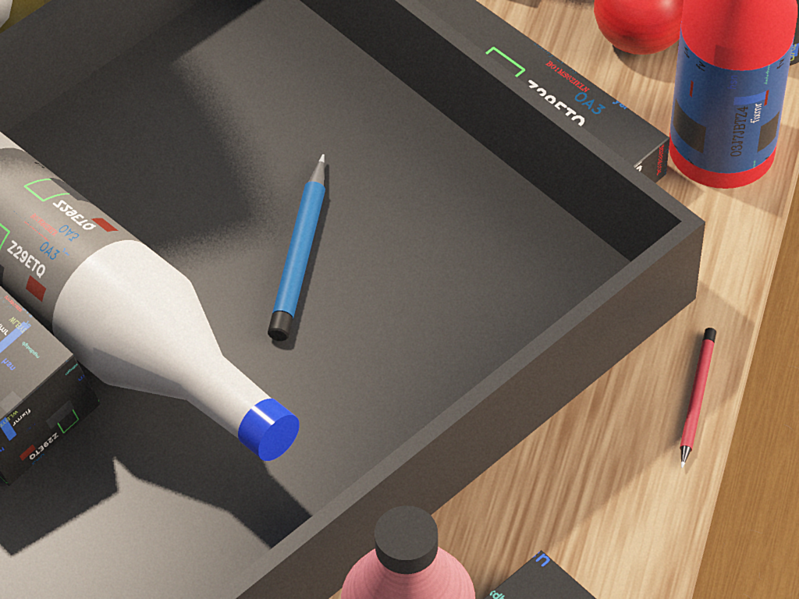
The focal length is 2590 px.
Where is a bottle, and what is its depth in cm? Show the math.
Position in the image: (121, 305)
Edge pixels: (84, 366), (166, 262)
Apparent span = √((166 - 84)² + (366 - 262)²) = 132 px
Real span ≈ 7.4 cm
Depth = focal length · real span / apparent span = 2590 · 7.4 / 132 = 145.2 cm
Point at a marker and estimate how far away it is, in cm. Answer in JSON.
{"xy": [297, 255], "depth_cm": 155.9}
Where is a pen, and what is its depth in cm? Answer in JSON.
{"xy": [697, 394], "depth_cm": 150.5}
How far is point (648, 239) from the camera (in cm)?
153.7
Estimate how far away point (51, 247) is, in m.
1.473
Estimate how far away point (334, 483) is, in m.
1.478
